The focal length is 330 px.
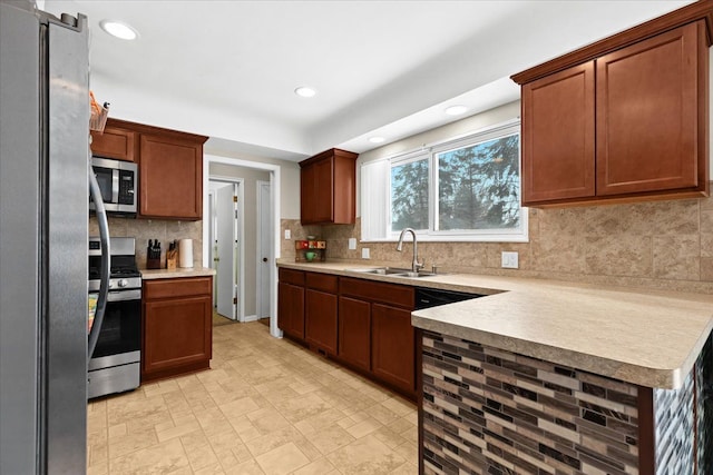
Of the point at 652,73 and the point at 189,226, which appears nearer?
the point at 652,73

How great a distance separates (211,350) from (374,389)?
1.50 m

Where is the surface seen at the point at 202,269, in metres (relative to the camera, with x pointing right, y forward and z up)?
(-1.43, 3.11, -0.30)

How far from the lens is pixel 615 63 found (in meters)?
1.65

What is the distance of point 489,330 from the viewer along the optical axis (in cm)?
91

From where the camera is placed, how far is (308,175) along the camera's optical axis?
13.7 feet

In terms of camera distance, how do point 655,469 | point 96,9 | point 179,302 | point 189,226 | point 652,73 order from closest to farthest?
point 655,469 < point 652,73 < point 96,9 < point 179,302 < point 189,226

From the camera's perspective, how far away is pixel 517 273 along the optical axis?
239cm

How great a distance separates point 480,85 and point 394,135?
1.13 meters

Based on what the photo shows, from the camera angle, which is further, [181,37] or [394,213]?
[394,213]

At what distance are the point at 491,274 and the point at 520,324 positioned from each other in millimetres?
1661

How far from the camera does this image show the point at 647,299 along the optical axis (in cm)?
147

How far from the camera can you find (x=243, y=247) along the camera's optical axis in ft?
15.6

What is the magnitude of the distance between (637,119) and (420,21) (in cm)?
127

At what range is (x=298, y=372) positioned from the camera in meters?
2.95

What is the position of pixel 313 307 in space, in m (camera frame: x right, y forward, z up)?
(-0.43, 3.39, -0.71)

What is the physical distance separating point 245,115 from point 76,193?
9.69 feet

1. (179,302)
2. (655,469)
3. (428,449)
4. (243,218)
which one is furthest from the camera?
(243,218)

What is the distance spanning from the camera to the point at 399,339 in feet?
8.00

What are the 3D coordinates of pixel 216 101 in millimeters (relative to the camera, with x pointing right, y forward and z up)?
(-1320, 3158, 1283)

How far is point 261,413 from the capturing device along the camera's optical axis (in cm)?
224

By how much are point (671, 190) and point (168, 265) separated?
3620 mm

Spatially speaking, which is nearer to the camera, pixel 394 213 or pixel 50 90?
pixel 50 90
